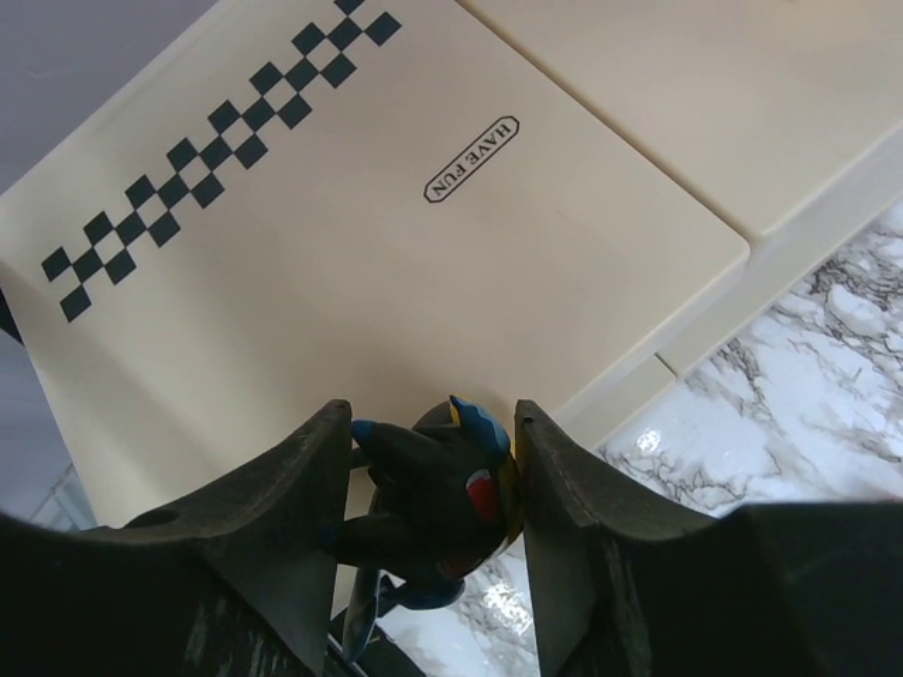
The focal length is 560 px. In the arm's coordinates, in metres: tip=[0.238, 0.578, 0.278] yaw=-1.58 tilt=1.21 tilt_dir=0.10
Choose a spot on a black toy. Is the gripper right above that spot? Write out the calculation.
Black toy: pixel (423, 501)
Where the gripper would land: (443, 421)
Error right in the picture ≈ 0.005 m (measured in the arm's xy plane; from this camera angle, the point appears left of the landing spot)
Error up in the picture ≈ -0.024 m
Picture right, in the arm's axes = (cos(yaw), sin(yaw)) = (cos(-1.58), sin(-1.58)) = (-0.009, -1.000)
Picture up, in the arm's axes = (-sin(yaw), cos(yaw)) = (1.000, -0.009)
Move = error right × picture right + error up × picture up = 0.005 × (-0.009, -1.000) + (-0.024) × (1.000, -0.009) = (-0.024, -0.005) m
Target = tip + move = (0.238, 0.578) + (-0.024, -0.005) = (0.214, 0.573) m
Length of the move = √((-0.024)² + (-0.005)²) = 0.025 m
Lined up (within 0.02 m)? 0.025 ≥ 0.02, so no
